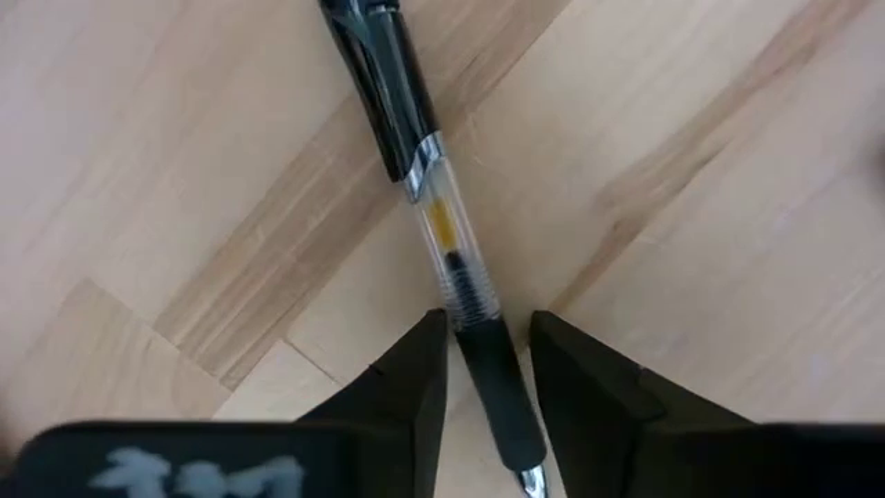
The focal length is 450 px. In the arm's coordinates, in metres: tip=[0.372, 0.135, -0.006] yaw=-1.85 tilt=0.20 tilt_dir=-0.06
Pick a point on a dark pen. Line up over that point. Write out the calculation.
Dark pen: at (430, 208)
Where the gripper would land: (487, 328)
Offset right in the picture: about -0.013 m
Offset up in the picture: about 0.030 m
Picture right, in the arm's axes = (cos(yaw), sin(yaw)) = (cos(-1.85), sin(-1.85)) = (-0.276, -0.961)
Picture up, in the arm's axes = (-sin(yaw), cos(yaw)) = (0.961, -0.276)
Move = offset right * picture right + offset up * picture up = -0.013 * (-0.276, -0.961) + 0.030 * (0.961, -0.276) = (0.032, 0.004) m
Goal = tip + move = (0.372, 0.135) + (0.032, 0.004) = (0.404, 0.139) m
Distance to move = sqrt(0.032^2 + 0.004^2) = 0.032 m
Lined up before the move (within 0.02 m)? 0.032 >= 0.02, so no
